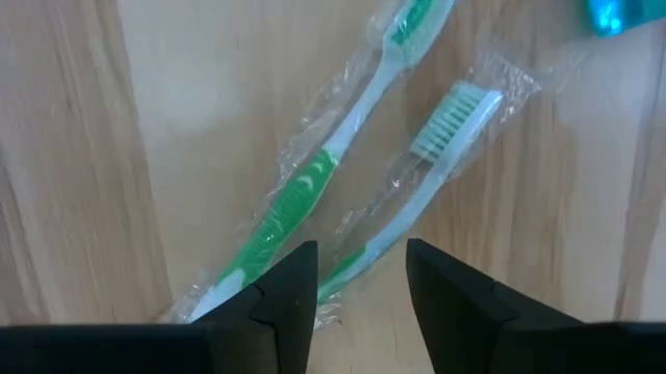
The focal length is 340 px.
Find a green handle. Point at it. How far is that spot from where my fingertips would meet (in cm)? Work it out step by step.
Where the fingertips would meet: pixel (366, 248), depth ≈ 11.0 cm
Green handle: pixel (295, 203), depth ≈ 11.1 cm
Forward = object depth − fingertip depth = 11.1 − 11.0 = 0.1 cm
Right of the fingertips ≈ -2.3 cm
Down from the fingertips ≈ -1.5 cm
Distance = √(forward² + right² + down²) = √(0.1² + (-2.3)² + (-1.5)²) = 2.7 cm
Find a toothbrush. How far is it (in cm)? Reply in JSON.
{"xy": [468, 107], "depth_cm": 11.0}
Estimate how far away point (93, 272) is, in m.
0.117
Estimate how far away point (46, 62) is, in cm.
10.2
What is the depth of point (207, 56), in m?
0.105
